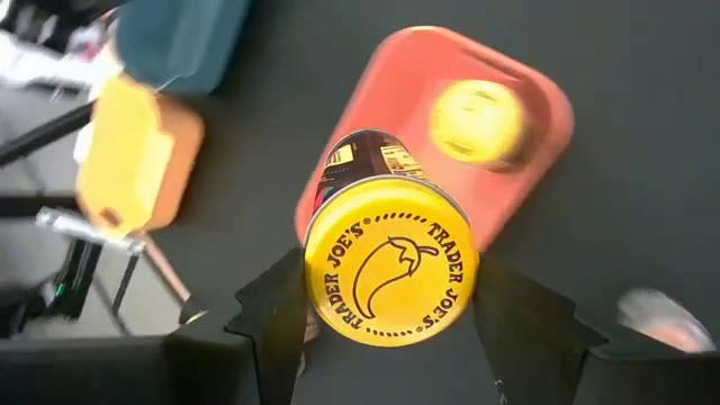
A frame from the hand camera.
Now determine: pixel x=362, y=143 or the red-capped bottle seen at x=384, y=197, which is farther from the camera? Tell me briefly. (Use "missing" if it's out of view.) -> missing
Which has the lower depth value, pixel x=489, y=251 or pixel x=214, y=110? Use a full sentence. -> Between pixel x=489, y=251 and pixel x=214, y=110, the one more in the foreground is pixel x=489, y=251.
Camera distance of pixel x=107, y=79? (in inches) Use a full sentence. -> From the viewpoint of this photo, pixel x=107, y=79 is 19.1 in away.
Is there a yellow-lidded spice jar in view? (Y/N) -> Y
